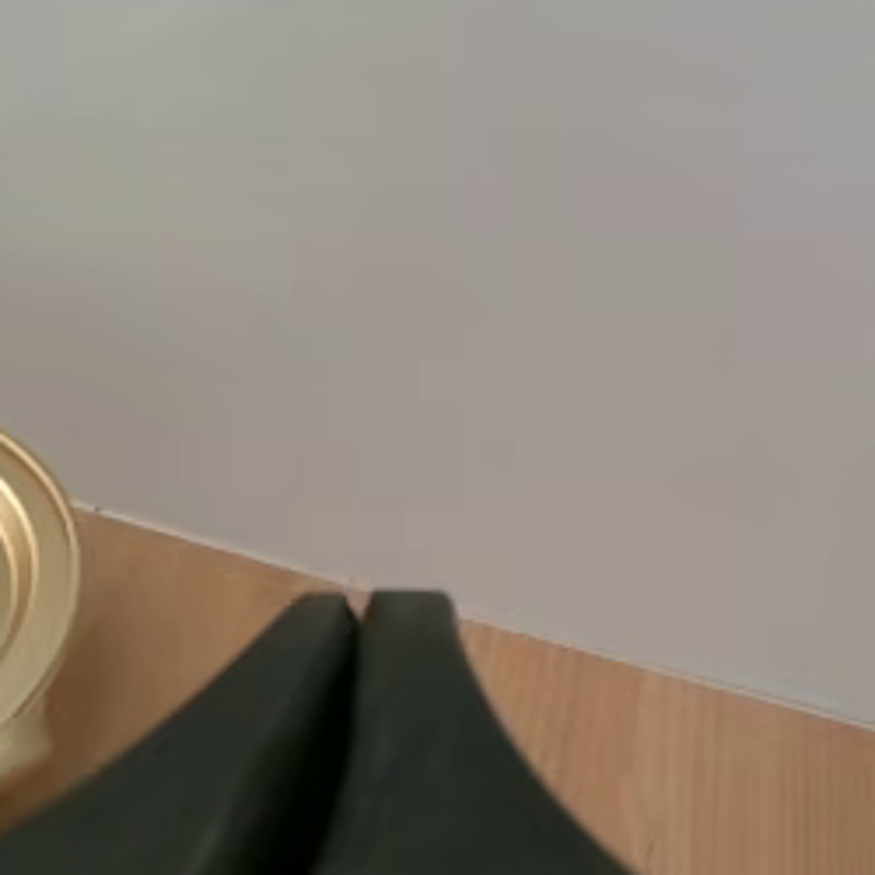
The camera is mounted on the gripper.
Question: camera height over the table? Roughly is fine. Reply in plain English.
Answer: The camera is at 35 centimeters.

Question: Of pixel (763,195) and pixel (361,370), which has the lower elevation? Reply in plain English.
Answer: It's pixel (361,370).

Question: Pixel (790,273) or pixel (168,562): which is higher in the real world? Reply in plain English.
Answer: Pixel (790,273) is higher.

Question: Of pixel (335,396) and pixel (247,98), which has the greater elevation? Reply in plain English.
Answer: It's pixel (247,98).

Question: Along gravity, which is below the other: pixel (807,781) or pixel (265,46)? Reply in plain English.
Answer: Pixel (807,781) is lower.

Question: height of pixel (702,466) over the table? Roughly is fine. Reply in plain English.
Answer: It's 9 centimeters up.

